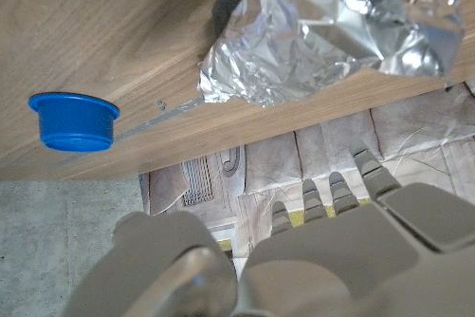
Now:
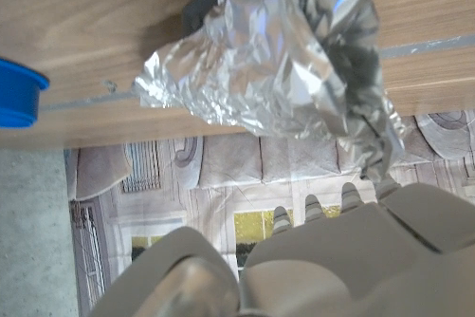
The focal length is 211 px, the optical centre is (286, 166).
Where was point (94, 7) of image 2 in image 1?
[138, 31]
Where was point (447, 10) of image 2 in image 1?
out of view
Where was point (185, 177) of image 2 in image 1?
[232, 186]
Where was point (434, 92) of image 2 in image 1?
out of view
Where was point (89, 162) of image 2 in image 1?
[157, 183]
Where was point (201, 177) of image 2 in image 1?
[246, 184]
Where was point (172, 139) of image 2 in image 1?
[218, 153]
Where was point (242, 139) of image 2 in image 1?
[279, 142]
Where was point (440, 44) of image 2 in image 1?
out of view
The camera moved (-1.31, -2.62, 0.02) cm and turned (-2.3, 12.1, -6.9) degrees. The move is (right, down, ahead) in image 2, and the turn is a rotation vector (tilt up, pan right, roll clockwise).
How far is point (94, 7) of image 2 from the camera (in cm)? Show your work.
Match in image 1: (138, 31)
Lens distortion: small, but non-square pixels can throw off triangulation
Estimated depth ≈ 14.0 cm
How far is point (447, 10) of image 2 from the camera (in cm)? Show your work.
Match in image 1: out of view, so can't triangulate
Estimated depth ≈ 16.3 cm
